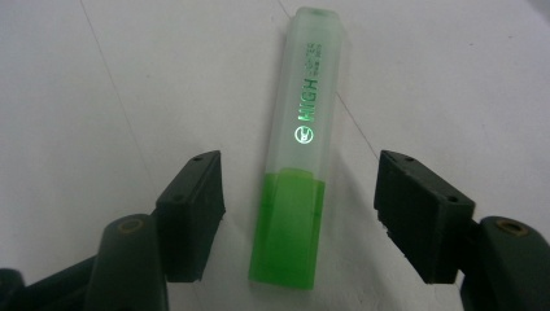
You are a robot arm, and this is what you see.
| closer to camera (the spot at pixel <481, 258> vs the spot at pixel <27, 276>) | The spot at pixel <481, 258>. |
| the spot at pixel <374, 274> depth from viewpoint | 11.1 centimeters. |
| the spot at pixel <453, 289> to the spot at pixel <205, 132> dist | 11.9 centimeters. |
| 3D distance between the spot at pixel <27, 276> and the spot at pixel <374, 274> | 13.3 centimeters. |
